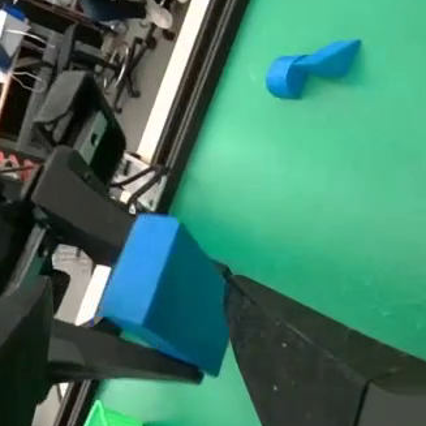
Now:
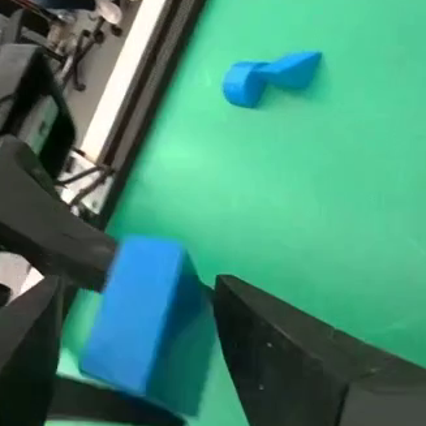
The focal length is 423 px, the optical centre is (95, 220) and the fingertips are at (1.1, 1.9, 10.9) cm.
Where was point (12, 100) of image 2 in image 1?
[68, 117]
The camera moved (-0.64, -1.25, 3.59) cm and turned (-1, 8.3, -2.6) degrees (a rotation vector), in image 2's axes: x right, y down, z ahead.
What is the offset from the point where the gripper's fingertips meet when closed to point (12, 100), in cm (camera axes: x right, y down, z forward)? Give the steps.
In image 1: (68, 117)
Lens distortion: small
Corrected for the turn = (68, 117) rotated by (1, -8.3, 2.6) degrees = (10, 105)
Parallax in y = 105 - 100 = 5 px, too small to triangulate
Depth by eye ≈ 16.1 cm
Right of the camera = (x - centre x) · depth / focal length = (12 - 95) · 16.1 / 423 = -3.2 cm
Down from the camera = (y - centre y) · depth / focal length = (100 - 220) · 16.1 / 423 = -4.6 cm
Offset = (right, down, depth) - fingertips = (-3.2, -4.6, 16.1) - (1.1, 1.9, 10.9) = (-4.3, -6.5, 5.2) cm
Is that point where the fingertips would close? no
